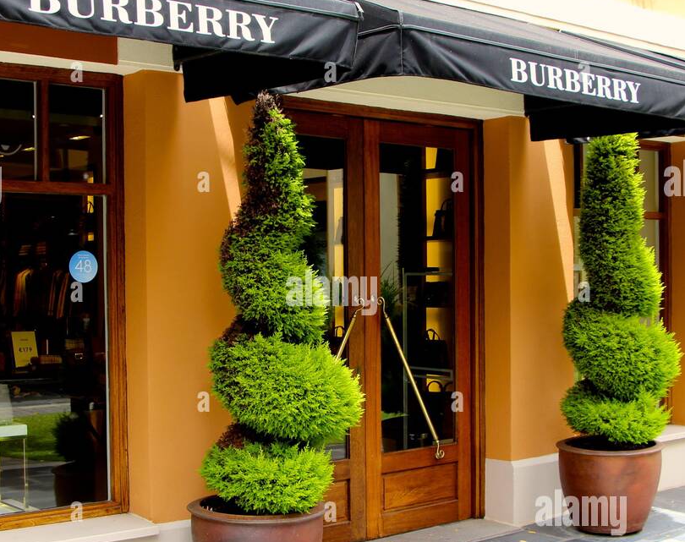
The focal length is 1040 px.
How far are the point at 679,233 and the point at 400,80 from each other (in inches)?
146

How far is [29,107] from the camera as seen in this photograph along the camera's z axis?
217 inches

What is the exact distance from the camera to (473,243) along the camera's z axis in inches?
302

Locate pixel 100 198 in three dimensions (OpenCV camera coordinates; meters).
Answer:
(-1.34, -0.40, 5.77)

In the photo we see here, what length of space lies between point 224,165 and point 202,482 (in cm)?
179

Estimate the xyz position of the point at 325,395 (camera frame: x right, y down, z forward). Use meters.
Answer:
(-0.09, 0.62, 5.19)

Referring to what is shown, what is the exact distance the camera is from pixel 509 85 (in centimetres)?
551

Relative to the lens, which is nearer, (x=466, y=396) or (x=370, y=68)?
(x=370, y=68)

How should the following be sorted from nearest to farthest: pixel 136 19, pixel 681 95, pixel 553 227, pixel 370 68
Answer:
1. pixel 136 19
2. pixel 370 68
3. pixel 681 95
4. pixel 553 227

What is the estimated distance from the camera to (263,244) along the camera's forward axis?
17.2 feet

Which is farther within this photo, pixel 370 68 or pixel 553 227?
pixel 553 227

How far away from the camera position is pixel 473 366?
7.61 m

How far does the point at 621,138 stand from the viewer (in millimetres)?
7362

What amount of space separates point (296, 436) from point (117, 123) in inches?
79.3

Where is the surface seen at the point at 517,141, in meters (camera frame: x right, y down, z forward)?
(1.27, -0.93, 7.61)

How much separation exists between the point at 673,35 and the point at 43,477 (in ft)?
20.8

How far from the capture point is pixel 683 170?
9.42 metres

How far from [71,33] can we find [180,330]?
165cm

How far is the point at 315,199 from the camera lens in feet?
22.2

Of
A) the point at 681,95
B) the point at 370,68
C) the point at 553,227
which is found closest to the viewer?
the point at 370,68

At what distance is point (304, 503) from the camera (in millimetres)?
5130

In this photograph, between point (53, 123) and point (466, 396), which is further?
point (466, 396)

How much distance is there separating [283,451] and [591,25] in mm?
4594
